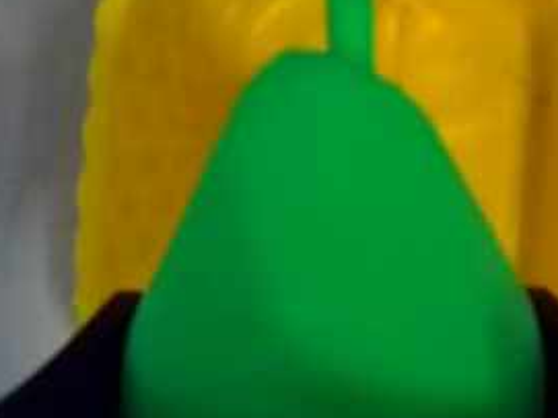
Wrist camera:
### depth from camera for point (211,46)
[centimetres]
28.3

### Now find how far point (167,3) is from point (211,46). [centimetres]
3.8

### whether point (167,3) is farther from the viewer than point (23,342)
(yes/no)
No

### Distance from camera: which is greater, point (145,248) or point (493,5)?
point (493,5)

### Point (124,250) to point (493,5), how far (centimetres)?
17.4

### From where this photo was taken, how far away is point (412,62) (centimetres)?
31.3

